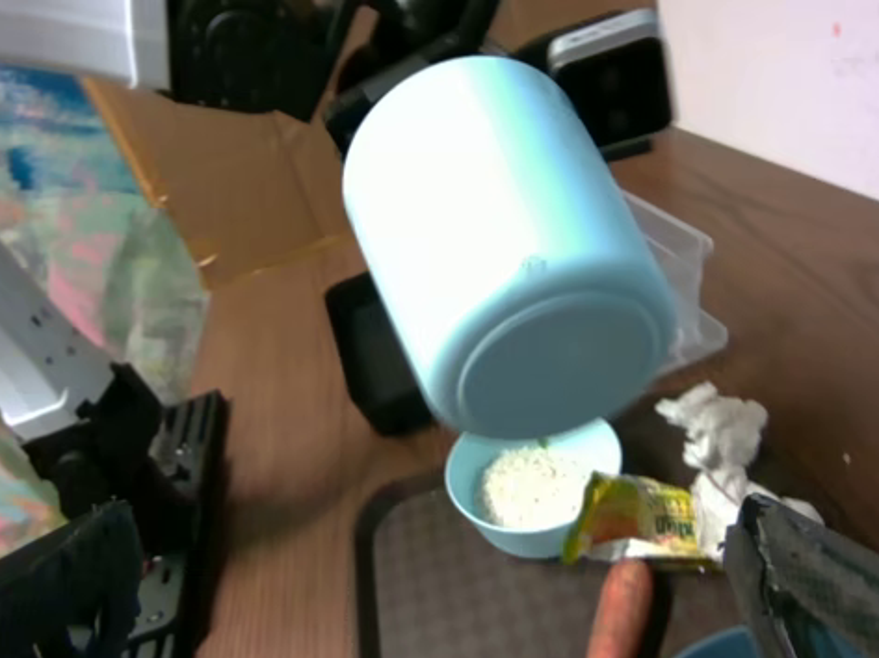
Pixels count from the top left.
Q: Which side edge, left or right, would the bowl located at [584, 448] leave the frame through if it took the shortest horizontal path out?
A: right
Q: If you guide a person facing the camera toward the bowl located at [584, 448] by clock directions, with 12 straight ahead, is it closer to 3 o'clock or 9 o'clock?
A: 9 o'clock
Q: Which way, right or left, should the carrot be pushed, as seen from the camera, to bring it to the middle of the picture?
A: left
